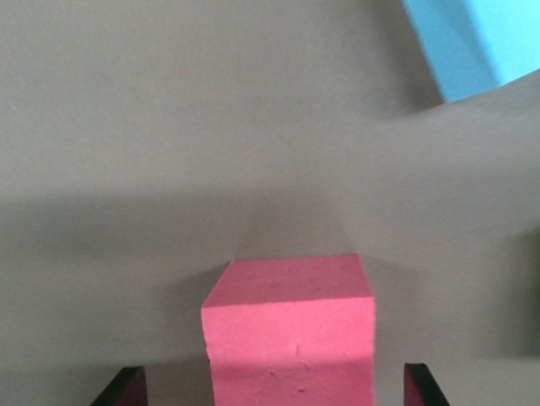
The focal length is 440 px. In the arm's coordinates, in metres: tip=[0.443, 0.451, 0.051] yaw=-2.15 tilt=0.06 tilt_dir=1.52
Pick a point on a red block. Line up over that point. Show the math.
Red block: pixel (293, 361)
Where the gripper would land: (275, 372)
Error right in the picture ≈ 0.007 m
Error up in the picture ≈ 0.009 m
Picture right, in the arm's axes = (cos(yaw), sin(yaw)) = (cos(-2.15), sin(-2.15)) = (-0.547, -0.837)
Picture up, in the arm's axes = (-sin(yaw), cos(yaw)) = (0.837, -0.547)
Move = error right × picture right + error up × picture up = 0.007 × (-0.547, -0.837) + 0.009 × (0.837, -0.547) = (0.004, -0.011) m
Goal = tip + move = (0.443, 0.451) + (0.004, -0.011) = (0.447, 0.440) m
Length of the move = √(0.004² + (-0.011)²) = 0.012 m
Already lined up (within 0.02 m)? 0.012 < 0.02, so yes
